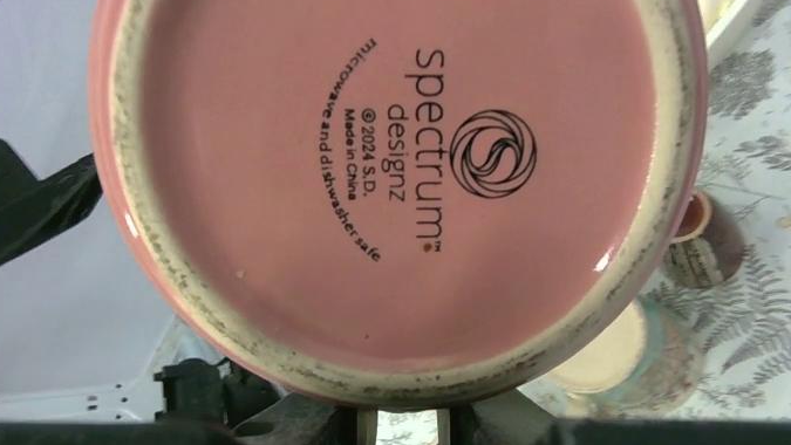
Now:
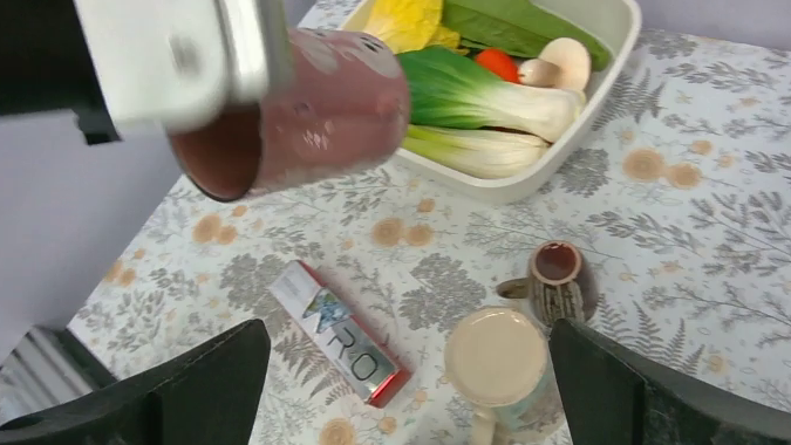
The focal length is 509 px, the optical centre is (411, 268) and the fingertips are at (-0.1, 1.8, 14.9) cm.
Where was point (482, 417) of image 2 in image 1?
[576, 399]
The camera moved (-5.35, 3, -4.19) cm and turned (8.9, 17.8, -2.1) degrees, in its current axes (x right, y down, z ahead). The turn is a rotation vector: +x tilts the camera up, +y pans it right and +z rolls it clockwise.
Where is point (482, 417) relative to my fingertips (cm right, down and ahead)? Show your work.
Match in image 1: (576, 399)
Lens distortion: small
With the camera's turn undone = (576, 399) rotated by (-8.9, -17.8, 2.1) degrees = (410, 482)
Shift in x = 410 - 482 = -72 px
Pixels from centre = 410 - 411 = -1 px
Depth = (focal length · move right - pixels from centre · move ahead) / shift = (509 · (-5.35) - (-1) · (-4.19)) / (-72) = (-2723.15 - 4.19) / (-72) = -2727.34 / (-72) = 37.9 cm
Right of the camera = (x - centre x) · depth / focal length = (482 - 411) · 37.9 / 509 = 5.3 cm
Down from the camera = (y - centre y) · depth / focal length = (417 - 268) · 37.9 / 509 = 11.1 cm
Offset = (right, down, depth) - fingertips = (5.3, 11.1, 37.9) - (-0.1, 1.8, 14.9) = (5.4, 9.3, 23.0) cm
Between the fingers? no
